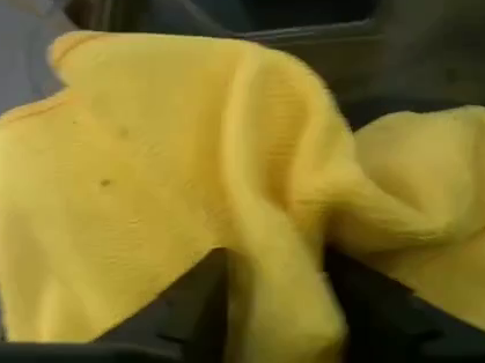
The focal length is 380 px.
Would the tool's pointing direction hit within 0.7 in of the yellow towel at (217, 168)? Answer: no
